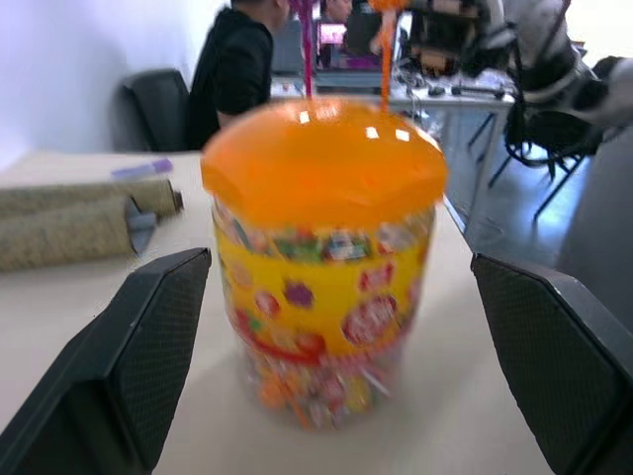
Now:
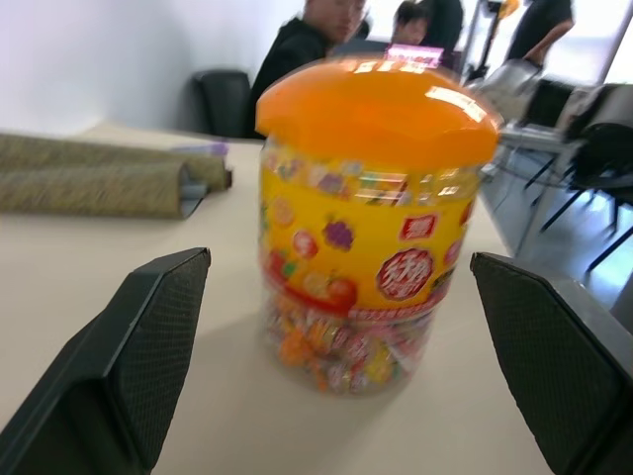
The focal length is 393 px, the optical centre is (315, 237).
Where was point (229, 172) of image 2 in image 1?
[179, 194]
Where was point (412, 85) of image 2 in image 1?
[354, 137]
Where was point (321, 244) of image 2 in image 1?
[283, 304]
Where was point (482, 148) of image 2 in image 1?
[427, 192]
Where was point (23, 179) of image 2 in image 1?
out of view
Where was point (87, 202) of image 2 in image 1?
[30, 255]
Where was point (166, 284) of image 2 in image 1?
on the gripper
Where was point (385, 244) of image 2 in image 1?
[346, 299]
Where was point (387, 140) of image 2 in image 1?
[334, 205]
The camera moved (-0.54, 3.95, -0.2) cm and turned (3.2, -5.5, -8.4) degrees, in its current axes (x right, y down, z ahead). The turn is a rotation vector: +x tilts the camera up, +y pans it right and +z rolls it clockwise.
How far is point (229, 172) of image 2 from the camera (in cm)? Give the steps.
In image 1: (179, 194)
Lens distortion: small
Without the rotation = (179, 194) rotated by (-3.2, 5.5, 8.4) degrees = (226, 201)
Parallax in y = 201 - 172 = 29 px
Pixels from centre = 201 - 237 = -36 px
Depth = (focal length * move down - pixels from centre * move ahead) / parallax = (393 * 3.95 - (-36) * (-0.2)) / 29 = (1552.35 - 7.2) / 29 = 1545.15 / 29 = 53.3 cm
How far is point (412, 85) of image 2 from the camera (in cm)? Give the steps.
In image 1: (354, 137)
Lens distortion: small
Without the rotation = (354, 137) rotated by (-3.2, 5.5, 8.4) degrees = (404, 168)
Parallax in y = 168 - 85 = 83 px
Pixels from centre = 168 - 237 = -69 px
Depth = (focal length * move down - pixels from centre * move ahead) / parallax = (393 * 3.95 - (-69) * (-0.2)) / 83 = (1552.35 - 13.8) / 83 = 1538.55 / 83 = 18.5 cm
